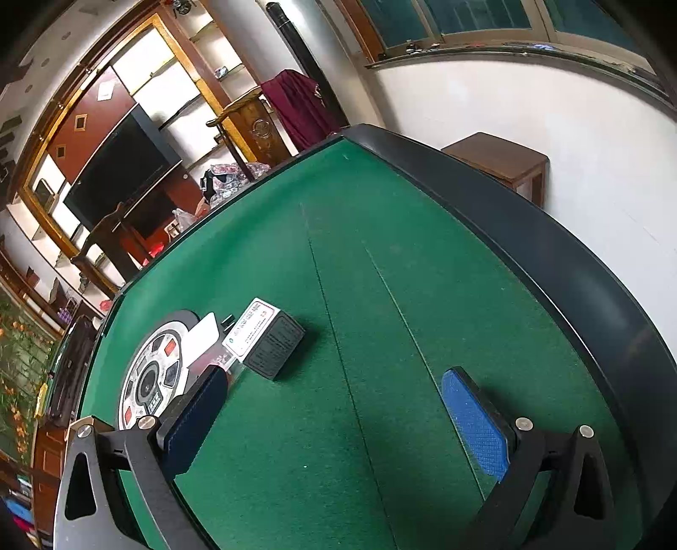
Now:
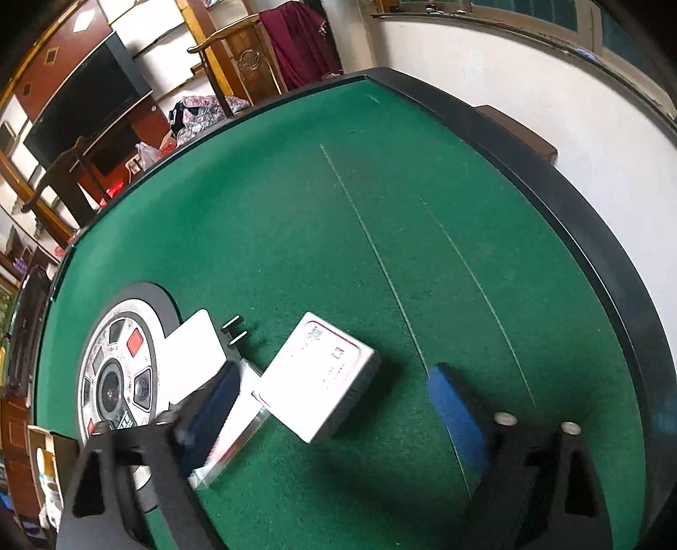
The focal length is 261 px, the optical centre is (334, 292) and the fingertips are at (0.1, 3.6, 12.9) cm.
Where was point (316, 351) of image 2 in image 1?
[254, 315]
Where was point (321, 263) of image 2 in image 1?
[285, 280]
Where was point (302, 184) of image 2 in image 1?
[286, 231]
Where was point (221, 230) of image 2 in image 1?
[231, 271]
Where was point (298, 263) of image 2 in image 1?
[273, 282]
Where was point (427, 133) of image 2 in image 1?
[380, 177]
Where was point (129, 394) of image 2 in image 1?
[161, 380]
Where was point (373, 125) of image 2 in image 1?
[341, 180]
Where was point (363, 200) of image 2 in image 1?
[320, 236]
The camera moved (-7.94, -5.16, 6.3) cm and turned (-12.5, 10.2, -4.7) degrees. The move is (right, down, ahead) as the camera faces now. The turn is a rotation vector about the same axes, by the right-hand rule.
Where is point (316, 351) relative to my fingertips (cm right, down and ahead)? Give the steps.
Same point in image 1: (254, 315)
Lens distortion: small
Without the rotation = (254, 315) rotated by (12.5, -10.2, 4.7) degrees = (199, 248)
Shift in x = 199 - 316 = -117 px
Pixels from centre = 199 - 334 = -135 px
Depth = (focal length × move right - pixels from centre × move ahead) / shift = (261 × (-7.94) - (-135) × 6.3) / (-117) = (-2072.34 - (-850.5)) / (-117) = -1221.84 / (-117) = 10.4 cm
Right of the camera = (x - centre x) × depth / focal length = (316 - 334) × 10.4 / 261 = -0.7 cm
Down from the camera = (y - centre y) × depth / focal length = (351 - 292) × 10.4 / 261 = 2.4 cm
From the fingertips = (right, down, depth) - fingertips = (-0.7, 2.4, 10.4) - (0.1, 3.6, 12.9) = (-0.8, -1.2, -2.5) cm
Would closing now pinch that exact spot? no
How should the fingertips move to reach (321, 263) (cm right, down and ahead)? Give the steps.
Same point in image 1: (285, 280)
Lens distortion: small
Without the rotation = (285, 280) rotated by (12.5, -10.2, 4.7) degrees = (235, 213)
Shift in x = 235 - 321 = -86 px
Pixels from centre = 235 - 334 = -99 px
Depth = (focal length × move right - pixels from centre × move ahead) / shift = (261 × (-7.94) - (-99) × 6.3) / (-86) = (-2072.34 - (-623.7)) / (-86) = -1448.64 / (-86) = 16.8 cm
Right of the camera = (x - centre x) × depth / focal length = (321 - 334) × 16.8 / 261 = -0.8 cm
Down from the camera = (y - centre y) × depth / focal length = (263 - 292) × 16.8 / 261 = -1.9 cm
From the fingertips = (right, down, depth) - fingertips = (-0.8, -1.9, 16.8) - (0.1, 3.6, 12.9) = (-0.9, -5.5, 3.9) cm
Would closing now pinch that exact spot? no
